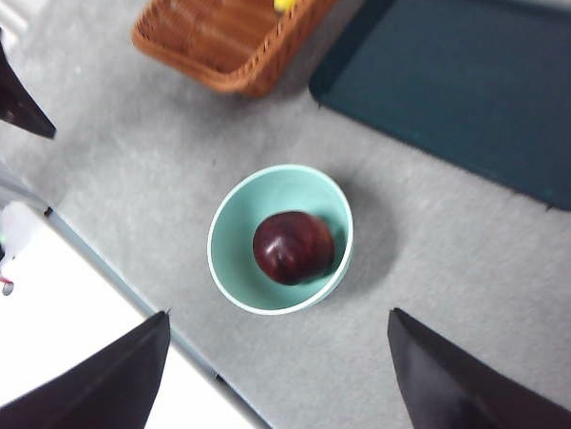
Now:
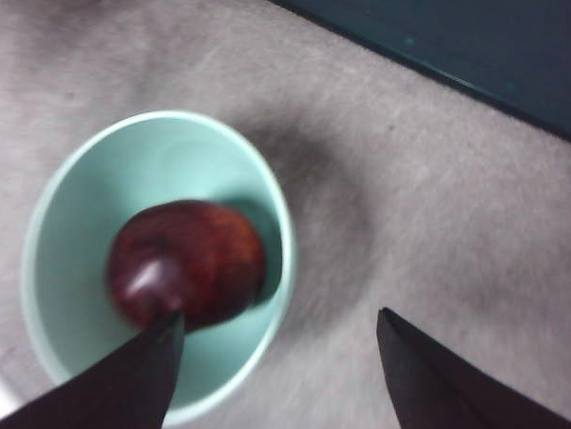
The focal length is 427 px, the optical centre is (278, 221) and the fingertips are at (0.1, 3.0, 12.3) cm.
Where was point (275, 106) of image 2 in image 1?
[340, 168]
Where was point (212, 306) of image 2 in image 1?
[308, 260]
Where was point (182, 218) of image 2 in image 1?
[295, 217]
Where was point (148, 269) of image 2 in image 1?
[277, 240]
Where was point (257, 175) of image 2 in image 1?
[333, 200]
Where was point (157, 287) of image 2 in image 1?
[282, 249]
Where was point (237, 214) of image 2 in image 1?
[320, 220]
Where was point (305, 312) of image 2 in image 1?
[356, 280]
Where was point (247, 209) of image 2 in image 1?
[324, 221]
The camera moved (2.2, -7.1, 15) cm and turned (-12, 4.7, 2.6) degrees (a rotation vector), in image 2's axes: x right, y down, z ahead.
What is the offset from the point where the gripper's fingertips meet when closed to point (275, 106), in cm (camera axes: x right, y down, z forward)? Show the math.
In image 1: (340, 168)
Lens distortion: small
With the camera's turn undone = (340, 168) rotated by (12, -4.7, -2.6) degrees = (302, 72)
Shift in y = 72 - 106 = -34 px
Pixels from centre = 72 - 221 = -149 px
Depth = (focal length * move down - pixels from centre * move ahead) / shift = (427 * (-7.1) - (-149) * 15) / (-34) = (-3031.7 - (-2235)) / (-34) = -796.7 / (-34) = 23.4 cm
Right of the camera = (x - centre x) * depth / focal length = (275 - 278) * 23.4 / 427 = -0.2 cm
Down from the camera = (y - centre y) * depth / focal length = (106 - 221) * 23.4 / 427 = -6.3 cm
Offset = (right, down, depth) - fingertips = (-0.2, -6.3, 23.4) - (0.1, 3.0, 12.3) = (-0.3, -9.3, 11.1) cm
Would the fingertips close on that exact spot? no
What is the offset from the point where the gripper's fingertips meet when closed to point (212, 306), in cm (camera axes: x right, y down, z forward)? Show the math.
In image 1: (308, 260)
Lens distortion: small
With the camera's turn undone = (308, 260) rotated by (12, -4.7, -2.6) degrees = (273, 170)
Shift in y = 170 - 306 = -136 px
Pixels from centre = 170 - 221 = -51 px
Depth = (focal length * move down - pixels from centre * move ahead) / shift = (427 * (-7.1) - (-51) * 15) / (-136) = (-3031.7 - (-765)) / (-136) = -2266.7 / (-136) = 16.7 cm
Right of the camera = (x - centre x) * depth / focal length = (212 - 278) * 16.7 / 427 = -2.6 cm
Down from the camera = (y - centre y) * depth / focal length = (306 - 221) * 16.7 / 427 = 3.3 cm
Offset = (right, down, depth) - fingertips = (-2.6, 3.3, 16.7) - (0.1, 3.0, 12.3) = (-2.7, 0.3, 4.4) cm
Would the fingertips close on that exact spot? no
